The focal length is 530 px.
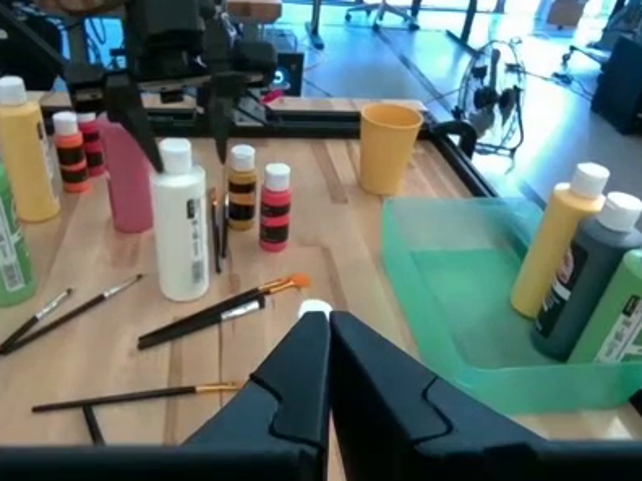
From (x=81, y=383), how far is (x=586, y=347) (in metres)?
0.427

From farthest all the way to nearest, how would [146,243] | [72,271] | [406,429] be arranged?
1. [146,243]
2. [72,271]
3. [406,429]

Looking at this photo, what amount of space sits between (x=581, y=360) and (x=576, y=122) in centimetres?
333.4

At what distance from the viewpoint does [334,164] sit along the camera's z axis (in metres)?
0.797

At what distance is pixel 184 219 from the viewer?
461mm

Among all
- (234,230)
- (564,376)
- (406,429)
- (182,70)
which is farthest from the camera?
(234,230)

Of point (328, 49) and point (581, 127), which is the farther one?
point (328, 49)

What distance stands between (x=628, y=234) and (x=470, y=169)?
376 millimetres

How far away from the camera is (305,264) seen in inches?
23.15

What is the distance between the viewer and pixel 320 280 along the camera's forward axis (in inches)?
22.41

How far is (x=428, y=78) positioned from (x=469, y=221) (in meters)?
3.269

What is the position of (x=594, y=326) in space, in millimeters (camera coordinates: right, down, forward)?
(224, 71, 446)

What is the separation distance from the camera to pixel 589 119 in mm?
3460

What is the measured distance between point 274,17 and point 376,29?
3318mm

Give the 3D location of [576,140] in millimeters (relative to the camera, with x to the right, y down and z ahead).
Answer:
(1482, -586, 3165)

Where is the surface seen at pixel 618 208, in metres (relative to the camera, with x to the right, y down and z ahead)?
(0.235, -0.026, 0.432)

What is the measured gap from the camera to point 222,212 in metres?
0.652

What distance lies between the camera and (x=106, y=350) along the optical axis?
45.4 cm

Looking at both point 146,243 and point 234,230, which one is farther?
point 234,230

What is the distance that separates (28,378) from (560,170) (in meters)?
2.840

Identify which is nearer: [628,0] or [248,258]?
[248,258]

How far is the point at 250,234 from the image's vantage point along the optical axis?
2.056 ft

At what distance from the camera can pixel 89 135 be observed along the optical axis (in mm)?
659
